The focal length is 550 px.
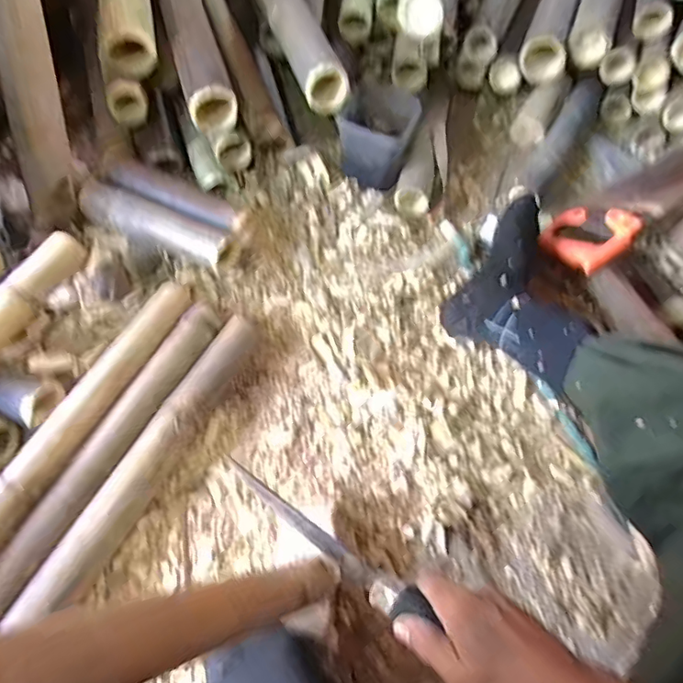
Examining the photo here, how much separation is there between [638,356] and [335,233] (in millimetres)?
462

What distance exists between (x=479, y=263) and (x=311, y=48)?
39.3 centimetres

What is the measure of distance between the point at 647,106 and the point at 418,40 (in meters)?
0.410

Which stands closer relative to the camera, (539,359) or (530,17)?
(539,359)

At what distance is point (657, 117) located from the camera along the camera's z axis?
901 millimetres

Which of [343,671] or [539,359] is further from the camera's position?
[539,359]

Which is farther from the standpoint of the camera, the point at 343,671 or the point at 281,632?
the point at 343,671

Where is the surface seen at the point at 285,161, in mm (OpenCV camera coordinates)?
(-92, -294, 890)

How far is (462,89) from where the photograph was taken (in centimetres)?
98.7

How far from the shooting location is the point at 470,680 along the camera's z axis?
15.03 inches

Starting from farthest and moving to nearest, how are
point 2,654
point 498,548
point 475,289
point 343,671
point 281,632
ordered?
point 475,289, point 498,548, point 343,671, point 281,632, point 2,654

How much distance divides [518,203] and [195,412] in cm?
53.3

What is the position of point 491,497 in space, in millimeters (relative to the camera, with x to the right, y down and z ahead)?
(181, 187, 657)

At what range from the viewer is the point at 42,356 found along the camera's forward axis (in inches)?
28.65

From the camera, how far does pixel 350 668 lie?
0.567m

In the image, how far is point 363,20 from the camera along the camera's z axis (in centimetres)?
90.7

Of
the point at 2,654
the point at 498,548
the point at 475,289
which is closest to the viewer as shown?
the point at 2,654

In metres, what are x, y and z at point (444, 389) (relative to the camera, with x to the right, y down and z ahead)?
(0.137, 0.064, 0.721)

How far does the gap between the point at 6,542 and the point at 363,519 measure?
1.234 feet

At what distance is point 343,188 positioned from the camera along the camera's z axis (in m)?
0.870

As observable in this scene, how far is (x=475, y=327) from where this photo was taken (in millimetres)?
714

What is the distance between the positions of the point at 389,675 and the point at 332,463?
9.21 inches

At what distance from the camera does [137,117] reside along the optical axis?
844mm
